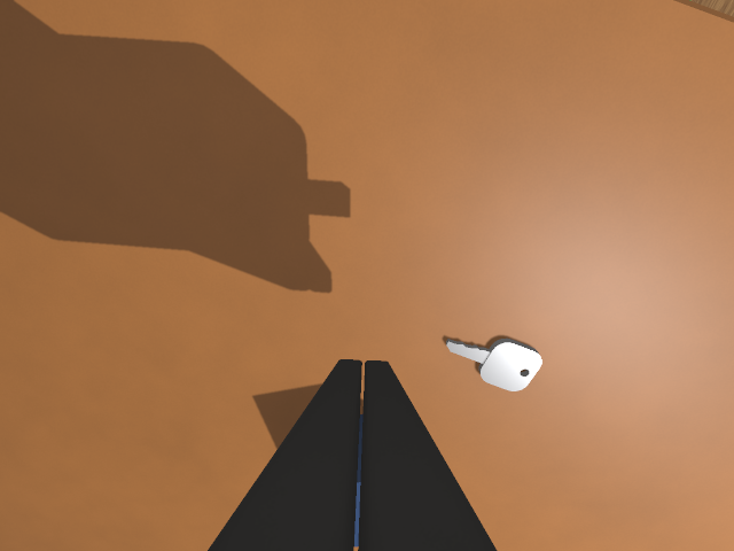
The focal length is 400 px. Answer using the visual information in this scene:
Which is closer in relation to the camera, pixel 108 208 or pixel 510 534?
pixel 108 208

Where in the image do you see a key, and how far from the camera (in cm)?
(501, 362), 17.4 cm

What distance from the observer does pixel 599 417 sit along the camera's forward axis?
0.186 metres

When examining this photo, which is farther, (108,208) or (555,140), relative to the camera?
(108,208)

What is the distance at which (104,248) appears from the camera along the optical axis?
0.168 meters

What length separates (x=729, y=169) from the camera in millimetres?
140

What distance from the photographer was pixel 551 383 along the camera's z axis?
0.181 meters

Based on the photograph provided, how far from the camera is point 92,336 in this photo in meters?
0.187

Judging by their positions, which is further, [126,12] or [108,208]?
[108,208]

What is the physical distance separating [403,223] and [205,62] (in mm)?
89

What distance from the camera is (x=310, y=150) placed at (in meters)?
0.147

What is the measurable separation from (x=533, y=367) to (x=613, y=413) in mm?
49

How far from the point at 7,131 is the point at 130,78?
5.6 cm

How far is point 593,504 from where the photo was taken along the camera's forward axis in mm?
209

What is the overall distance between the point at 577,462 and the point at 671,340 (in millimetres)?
76

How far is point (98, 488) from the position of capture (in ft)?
0.756

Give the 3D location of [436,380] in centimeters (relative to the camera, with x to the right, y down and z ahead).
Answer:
(3.2, 4.8, 18.4)

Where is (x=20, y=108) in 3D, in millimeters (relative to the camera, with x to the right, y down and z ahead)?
(-128, -62, 148)
